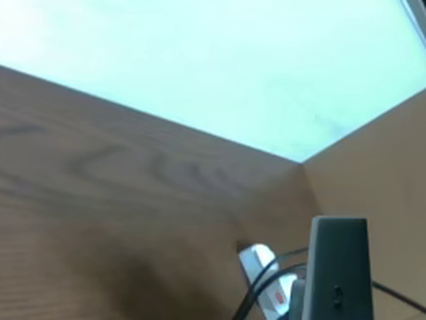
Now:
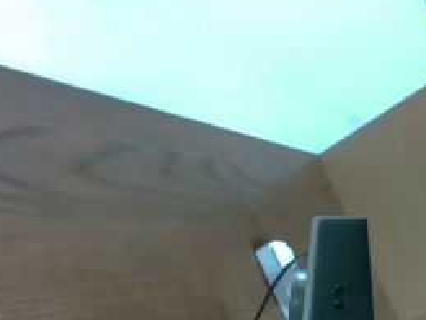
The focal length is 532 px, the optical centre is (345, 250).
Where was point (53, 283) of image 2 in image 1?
[45, 275]
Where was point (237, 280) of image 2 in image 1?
[220, 280]
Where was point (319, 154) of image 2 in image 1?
[301, 162]
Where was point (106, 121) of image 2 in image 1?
[98, 122]
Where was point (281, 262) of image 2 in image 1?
[263, 264]
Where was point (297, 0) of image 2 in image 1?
[287, 14]
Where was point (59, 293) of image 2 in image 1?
[51, 285]
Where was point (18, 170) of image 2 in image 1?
[14, 166]
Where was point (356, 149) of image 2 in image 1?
[338, 159]
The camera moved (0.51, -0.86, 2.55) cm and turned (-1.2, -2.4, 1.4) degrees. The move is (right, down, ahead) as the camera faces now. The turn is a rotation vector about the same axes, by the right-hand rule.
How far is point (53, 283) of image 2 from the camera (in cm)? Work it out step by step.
Same point in image 1: (45, 275)
Lens distortion: small
With the camera's turn undone = (45, 275) rotated by (1.2, 2.4, -1.4) degrees = (75, 270)
Shift in x = 75 − 53 = 22 px
Pixels from centre = 75 − 345 = -270 px
Depth = (focal length × move right − pixels from centre × move ahead) ÷ shift = (532 × 0.51 − (-270) × 2.55) ÷ 22 = (271.32 − (-688.5)) ÷ 22 = 959.82 ÷ 22 = 43.6 cm
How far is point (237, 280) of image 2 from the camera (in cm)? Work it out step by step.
Same point in image 1: (220, 280)
Lens distortion: small
With the camera's turn undone = (220, 280) rotated by (1.2, 2.4, -1.4) degrees = (244, 271)
Shift in y = 271 − 280 = -9 px, too small to triangulate
Depth ≈ 67.5 cm
